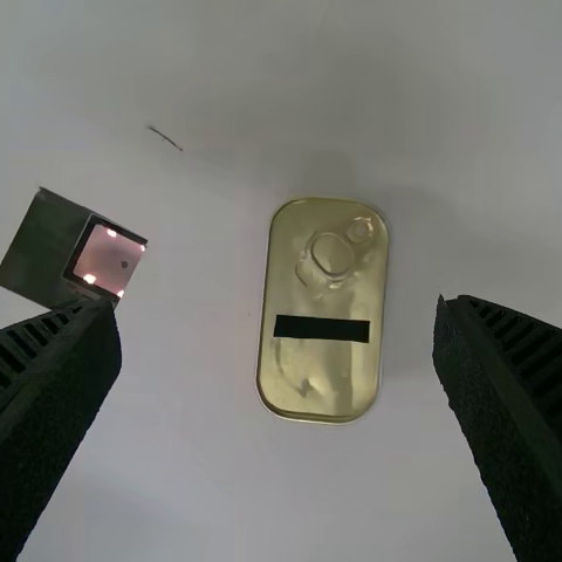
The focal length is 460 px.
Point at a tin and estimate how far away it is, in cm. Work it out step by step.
Pixel: (323, 370)
Edges: (314, 422), (331, 199)
Size in pixels = √((331 − 314)² + (422 − 199)²) = 224 px
Actual size ≈ 12.7 cm
Distance = focal length × actual size ÷ size in pixels = 460 × 12.7 ÷ 224 = 26.1 cm
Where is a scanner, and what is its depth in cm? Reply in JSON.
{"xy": [105, 258], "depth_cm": 26.6}
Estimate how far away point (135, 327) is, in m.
0.26
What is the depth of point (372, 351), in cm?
26.0
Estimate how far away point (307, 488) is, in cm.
26.1
